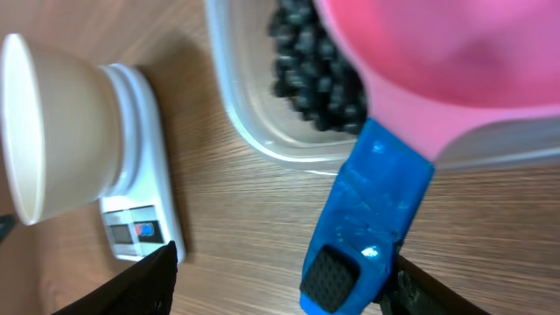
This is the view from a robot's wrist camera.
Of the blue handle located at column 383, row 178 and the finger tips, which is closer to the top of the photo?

The blue handle located at column 383, row 178

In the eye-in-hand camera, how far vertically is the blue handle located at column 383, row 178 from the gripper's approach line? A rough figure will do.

Up 37 mm

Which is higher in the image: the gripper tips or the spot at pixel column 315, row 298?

The gripper tips

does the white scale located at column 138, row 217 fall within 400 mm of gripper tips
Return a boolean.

True

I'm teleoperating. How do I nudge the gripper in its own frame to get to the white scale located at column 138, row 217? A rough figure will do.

Left 145 mm; down 108 mm; forward 168 mm

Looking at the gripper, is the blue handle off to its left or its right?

Right

